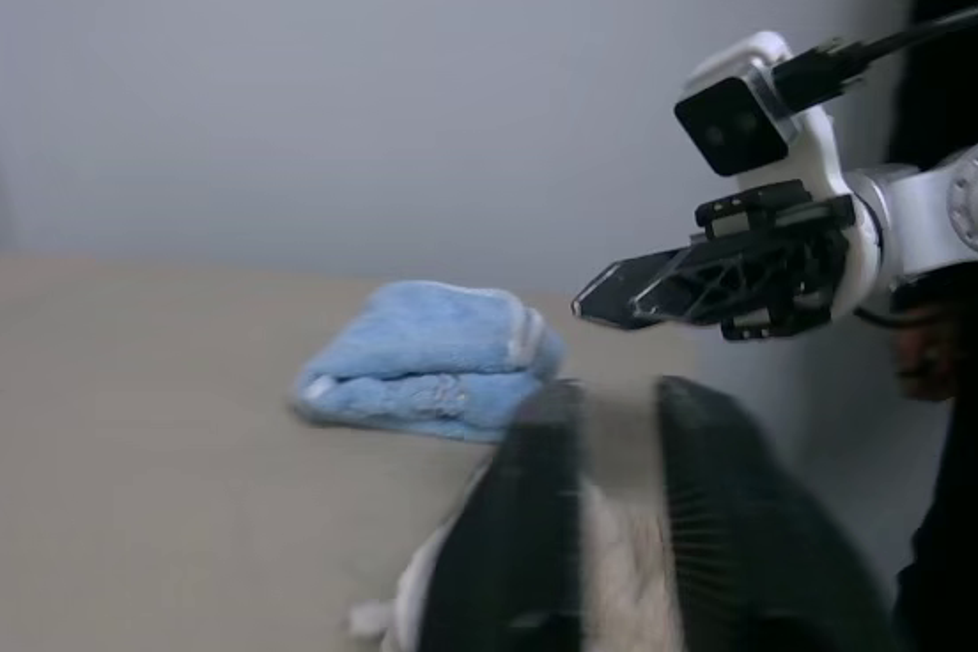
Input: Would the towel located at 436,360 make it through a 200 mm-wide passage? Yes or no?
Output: yes
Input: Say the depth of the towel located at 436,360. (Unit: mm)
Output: about 428 mm
